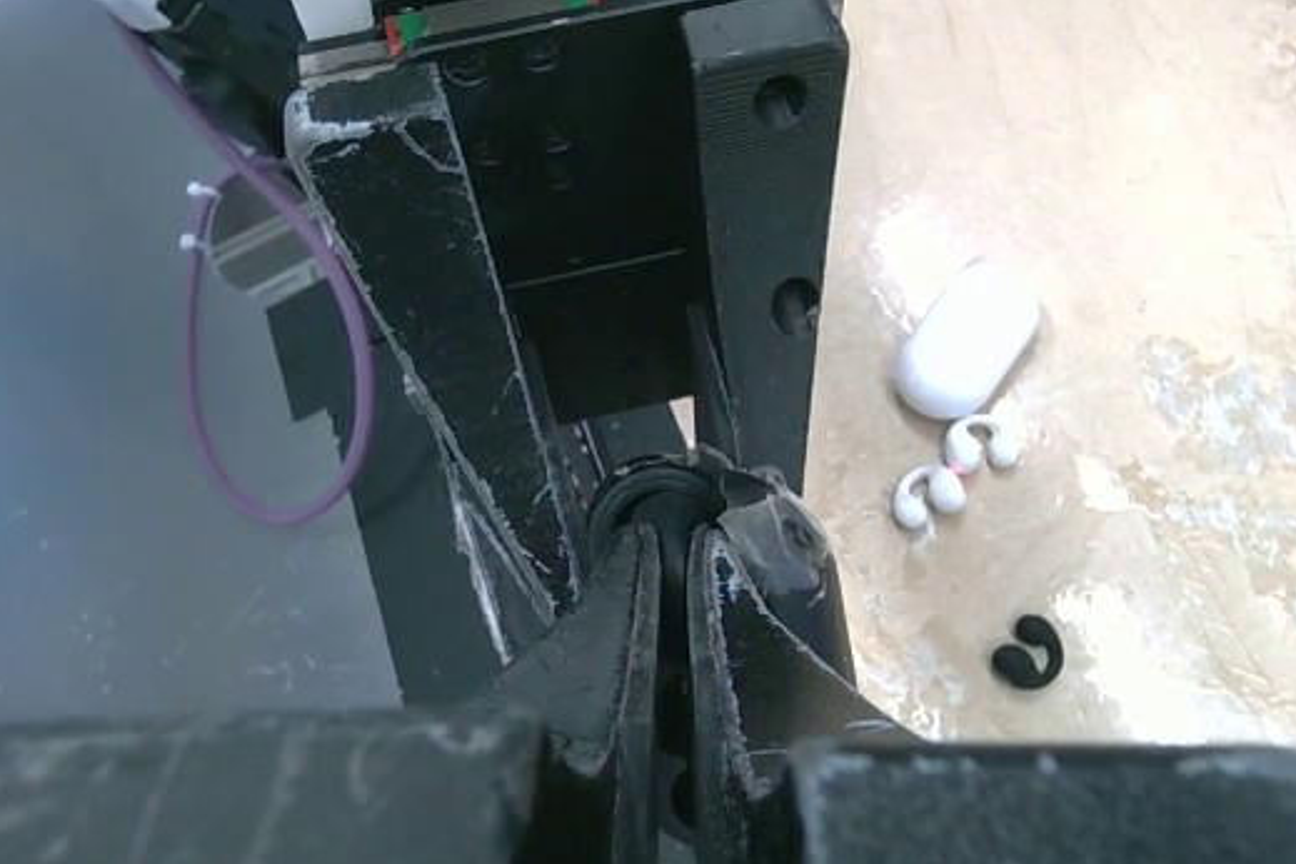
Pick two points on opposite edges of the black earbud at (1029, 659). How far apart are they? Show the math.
Real span ≈ 2.4 cm
Opposite edges: (1011, 683), (1052, 629)
Apparent span = √((1052 - 1011)² + (683 - 629)²) = 68 px
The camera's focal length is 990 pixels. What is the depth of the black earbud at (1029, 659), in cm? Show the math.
Depth = focal length × real span / apparent span = 990 × 2.4 / 68 = 34.9 cm
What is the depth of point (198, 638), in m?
0.44
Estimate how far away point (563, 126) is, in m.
0.14
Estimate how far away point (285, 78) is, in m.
0.36
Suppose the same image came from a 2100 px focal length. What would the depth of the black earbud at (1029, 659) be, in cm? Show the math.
Depth = focal length × real span / apparent span = 2100 × 2.4 / 68 = 74.1 cm
